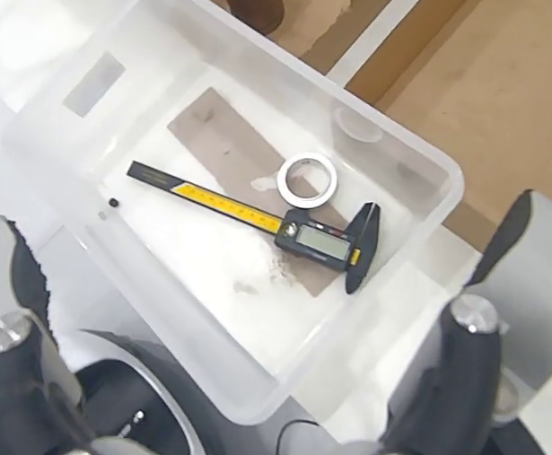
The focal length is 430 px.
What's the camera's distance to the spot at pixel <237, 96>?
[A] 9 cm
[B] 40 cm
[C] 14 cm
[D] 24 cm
[B]
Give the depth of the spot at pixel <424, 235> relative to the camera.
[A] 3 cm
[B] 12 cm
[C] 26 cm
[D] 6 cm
[C]
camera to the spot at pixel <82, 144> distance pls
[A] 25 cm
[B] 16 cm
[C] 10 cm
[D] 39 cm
[D]
